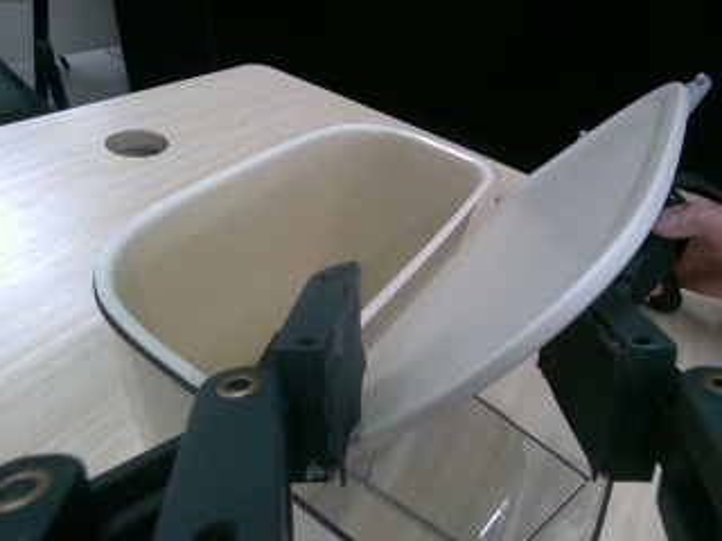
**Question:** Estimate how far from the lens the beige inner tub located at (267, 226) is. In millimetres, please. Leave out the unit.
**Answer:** 201

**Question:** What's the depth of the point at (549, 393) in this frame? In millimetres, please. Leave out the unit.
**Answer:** 298

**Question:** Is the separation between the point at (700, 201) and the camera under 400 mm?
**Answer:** Yes.

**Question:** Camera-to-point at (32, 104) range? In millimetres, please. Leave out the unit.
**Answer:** 930

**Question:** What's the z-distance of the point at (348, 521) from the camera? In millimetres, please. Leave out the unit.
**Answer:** 227

